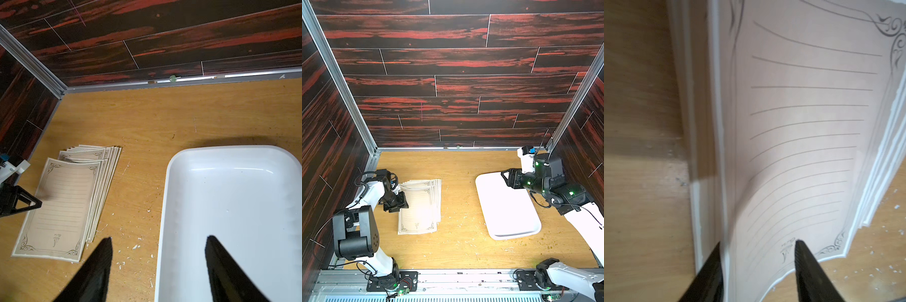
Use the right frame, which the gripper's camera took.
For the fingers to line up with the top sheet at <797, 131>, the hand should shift 0.030 m right.
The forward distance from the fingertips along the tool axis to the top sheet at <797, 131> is 0.058 m.
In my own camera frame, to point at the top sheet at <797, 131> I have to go up.
